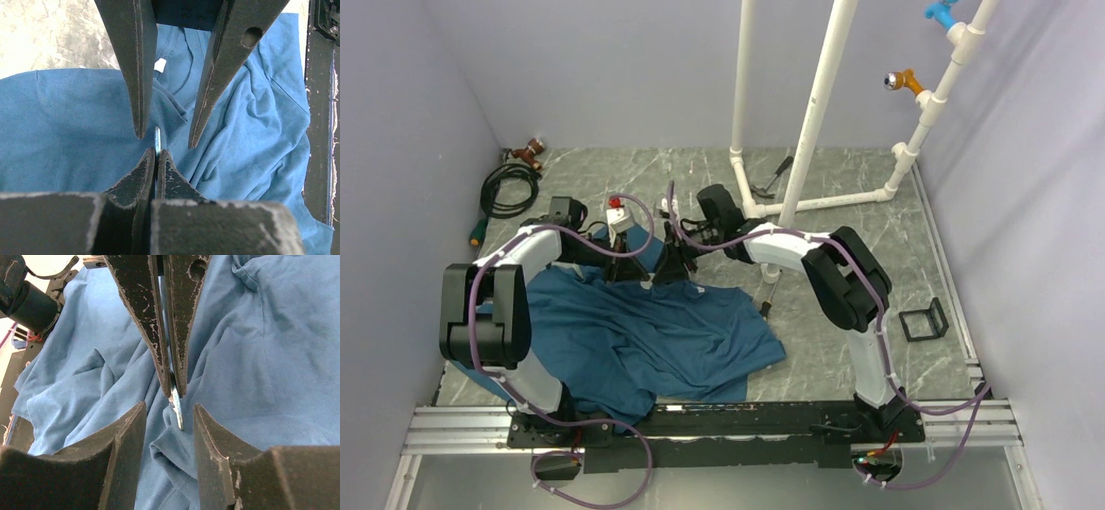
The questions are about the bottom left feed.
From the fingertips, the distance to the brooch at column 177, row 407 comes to 0.006 meters.
